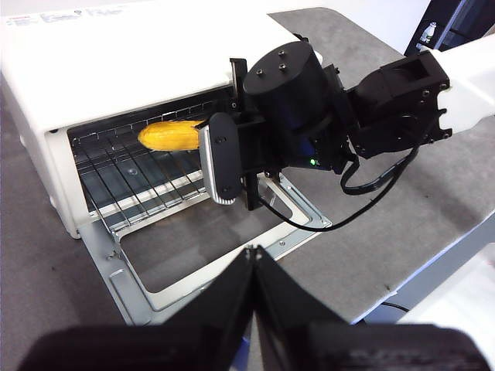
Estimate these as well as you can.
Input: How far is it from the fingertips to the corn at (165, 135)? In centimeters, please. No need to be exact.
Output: 25 centimeters
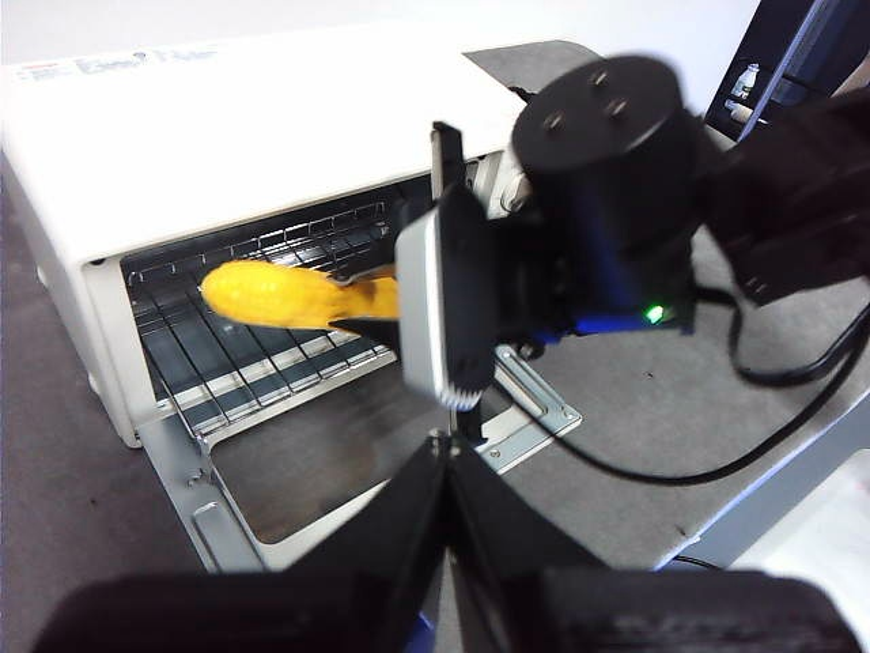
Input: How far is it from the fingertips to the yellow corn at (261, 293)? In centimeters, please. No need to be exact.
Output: 20 centimeters
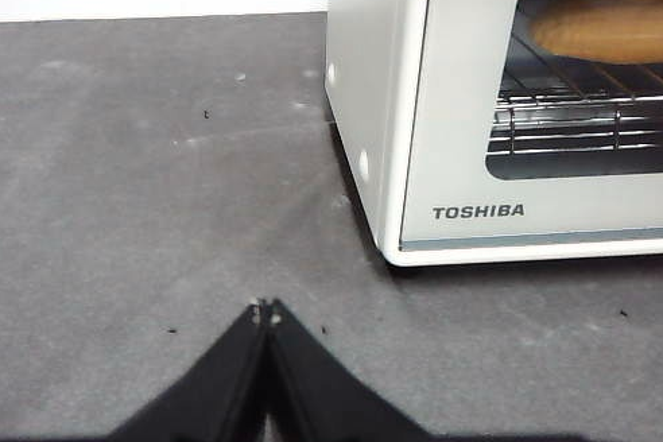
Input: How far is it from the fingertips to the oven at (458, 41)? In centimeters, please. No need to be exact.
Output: 16 centimeters
